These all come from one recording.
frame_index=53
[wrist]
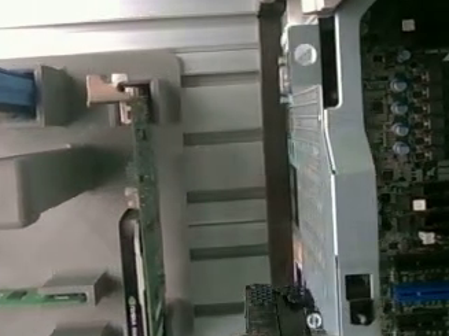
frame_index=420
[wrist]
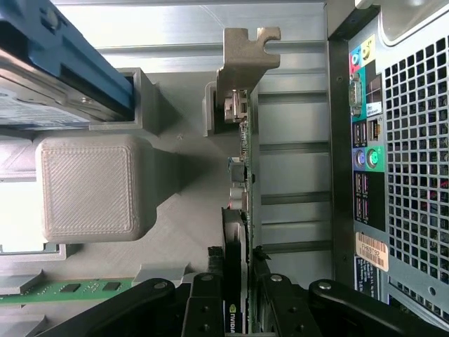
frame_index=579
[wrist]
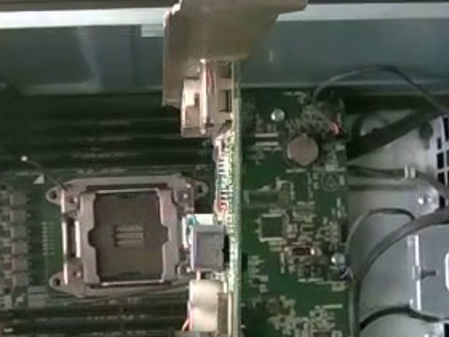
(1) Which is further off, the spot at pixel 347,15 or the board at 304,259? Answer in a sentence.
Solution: Comparing the spot at pixel 347,15 with the board at 304,259, the object at greater depth is the board at 304,259.
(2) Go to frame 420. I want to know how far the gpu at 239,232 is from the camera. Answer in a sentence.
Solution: Measured from the camera, the gpu at 239,232 is 0.137 metres away.
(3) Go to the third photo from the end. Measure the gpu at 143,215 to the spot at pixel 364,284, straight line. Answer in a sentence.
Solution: The 3D distance between the gpu at 143,215 and the spot at pixel 364,284 comes to 0.132 metres.
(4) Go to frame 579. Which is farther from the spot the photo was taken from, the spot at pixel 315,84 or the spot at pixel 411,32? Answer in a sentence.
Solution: Ranking the spot at pixel 315,84 and the spot at pixel 411,32 by depth, the farther comes out as the spot at pixel 315,84.
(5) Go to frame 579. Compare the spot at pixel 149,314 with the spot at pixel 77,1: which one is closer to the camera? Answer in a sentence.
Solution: Looking at the spot at pixel 149,314 and the spot at pixel 77,1, the camera sits closer to the spot at pixel 77,1.
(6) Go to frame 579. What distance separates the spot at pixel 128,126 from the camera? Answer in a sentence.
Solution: By my estimate, the spot at pixel 128,126 is 0.406 metres from the camera.
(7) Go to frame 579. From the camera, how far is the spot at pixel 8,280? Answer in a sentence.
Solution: The distance from the camera to the spot at pixel 8,280 comes out to 0.386 metres.
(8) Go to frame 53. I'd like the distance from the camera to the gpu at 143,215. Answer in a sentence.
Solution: Relative to the camera, the gpu at 143,215 sits at a depth of 0.294 metres.
